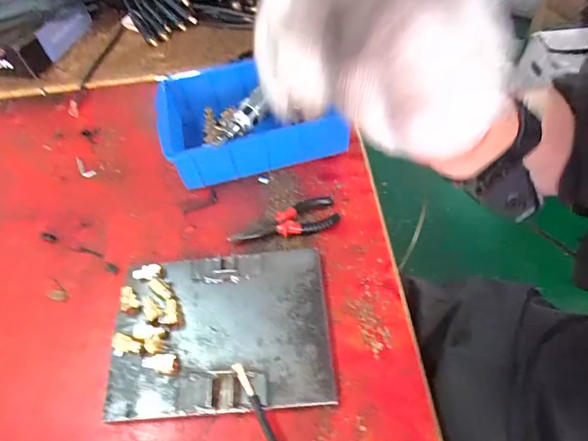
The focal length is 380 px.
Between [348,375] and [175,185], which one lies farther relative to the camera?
[175,185]

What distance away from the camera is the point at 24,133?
72.4 centimetres

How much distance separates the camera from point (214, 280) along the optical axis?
49.8 centimetres

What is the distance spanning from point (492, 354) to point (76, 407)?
18.94 inches

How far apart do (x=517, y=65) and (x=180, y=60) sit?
1.449 m

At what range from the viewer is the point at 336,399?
0.411 metres

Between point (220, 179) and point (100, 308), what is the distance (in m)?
0.248

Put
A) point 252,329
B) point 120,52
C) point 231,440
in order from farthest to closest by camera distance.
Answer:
1. point 120,52
2. point 252,329
3. point 231,440

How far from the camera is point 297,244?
0.540 meters

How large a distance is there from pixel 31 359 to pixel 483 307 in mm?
577

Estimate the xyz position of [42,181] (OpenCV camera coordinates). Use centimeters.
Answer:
(-42.1, -6.5, 64.2)

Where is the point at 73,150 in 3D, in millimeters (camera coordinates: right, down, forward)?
(-392, -124, 681)

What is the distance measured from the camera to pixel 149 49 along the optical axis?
845 millimetres

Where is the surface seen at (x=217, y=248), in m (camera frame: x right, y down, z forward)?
(-0.110, 0.040, 0.555)

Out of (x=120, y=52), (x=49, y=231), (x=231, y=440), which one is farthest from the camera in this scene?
(x=120, y=52)

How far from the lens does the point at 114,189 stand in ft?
2.064

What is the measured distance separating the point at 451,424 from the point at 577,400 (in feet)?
0.389

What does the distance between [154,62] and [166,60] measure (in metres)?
0.027

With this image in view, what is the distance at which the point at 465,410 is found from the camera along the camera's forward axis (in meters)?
0.404

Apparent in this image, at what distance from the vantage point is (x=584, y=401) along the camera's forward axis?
0.334 m

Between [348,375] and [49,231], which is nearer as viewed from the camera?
[348,375]

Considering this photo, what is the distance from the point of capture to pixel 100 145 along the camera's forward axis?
691mm
